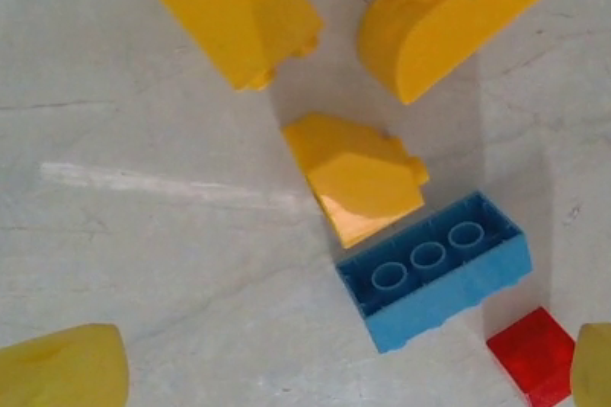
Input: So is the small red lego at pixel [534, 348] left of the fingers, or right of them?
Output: Confirmed: right.
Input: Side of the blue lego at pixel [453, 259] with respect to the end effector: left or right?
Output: I'm going with right.
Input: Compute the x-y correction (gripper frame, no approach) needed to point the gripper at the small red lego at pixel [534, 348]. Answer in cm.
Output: Go 8.2 cm right and 12.8 cm down.
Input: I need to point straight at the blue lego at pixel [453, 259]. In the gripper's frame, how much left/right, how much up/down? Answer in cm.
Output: It's 3.9 cm right and 6.8 cm down.
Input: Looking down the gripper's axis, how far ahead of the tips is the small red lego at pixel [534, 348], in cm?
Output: Approximately 12.3 cm.
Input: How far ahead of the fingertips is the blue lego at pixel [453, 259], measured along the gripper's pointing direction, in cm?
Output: About 10.9 cm, forward only.
